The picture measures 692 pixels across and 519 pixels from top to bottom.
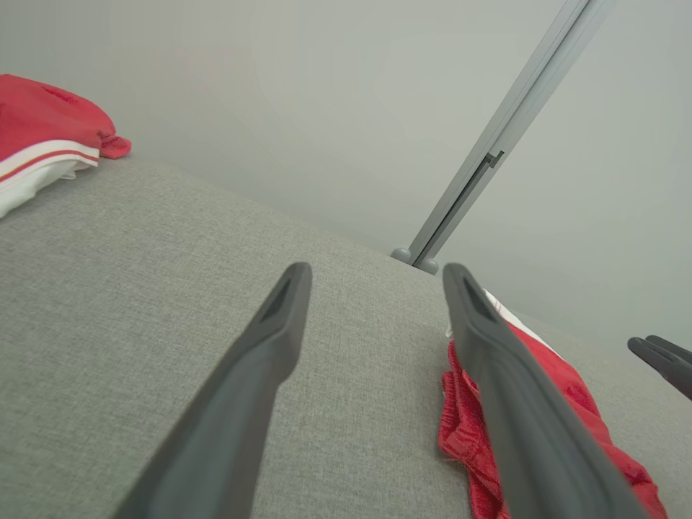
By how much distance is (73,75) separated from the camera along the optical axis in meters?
0.625

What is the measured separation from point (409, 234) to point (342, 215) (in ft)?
0.472

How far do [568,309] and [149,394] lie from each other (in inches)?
34.14

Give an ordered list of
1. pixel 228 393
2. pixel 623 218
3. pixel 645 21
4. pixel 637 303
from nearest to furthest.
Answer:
pixel 228 393 → pixel 645 21 → pixel 623 218 → pixel 637 303

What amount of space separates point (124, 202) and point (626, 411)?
0.556m

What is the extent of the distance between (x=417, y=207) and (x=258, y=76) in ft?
1.193

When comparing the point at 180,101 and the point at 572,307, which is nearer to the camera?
the point at 180,101

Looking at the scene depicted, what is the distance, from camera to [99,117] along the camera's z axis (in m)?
0.407

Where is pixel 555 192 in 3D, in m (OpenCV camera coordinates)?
(0.410, -0.131, 0.643)

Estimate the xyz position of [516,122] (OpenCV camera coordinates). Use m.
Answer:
(0.302, -0.244, 0.586)

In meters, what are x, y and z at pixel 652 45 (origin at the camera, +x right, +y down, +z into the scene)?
(0.499, -0.351, 0.492)

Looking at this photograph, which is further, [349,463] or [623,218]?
[623,218]

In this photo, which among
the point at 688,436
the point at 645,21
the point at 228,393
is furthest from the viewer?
the point at 645,21

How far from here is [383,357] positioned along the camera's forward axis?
282mm

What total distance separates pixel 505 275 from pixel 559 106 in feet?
1.190

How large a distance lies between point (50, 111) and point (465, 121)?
0.548m

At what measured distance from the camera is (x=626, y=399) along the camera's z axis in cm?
39.0

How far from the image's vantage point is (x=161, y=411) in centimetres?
19.5

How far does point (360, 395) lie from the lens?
0.246 metres

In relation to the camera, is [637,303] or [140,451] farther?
[637,303]

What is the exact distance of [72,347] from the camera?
20.4 centimetres

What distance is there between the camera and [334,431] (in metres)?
0.219

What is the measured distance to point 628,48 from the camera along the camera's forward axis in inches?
19.68
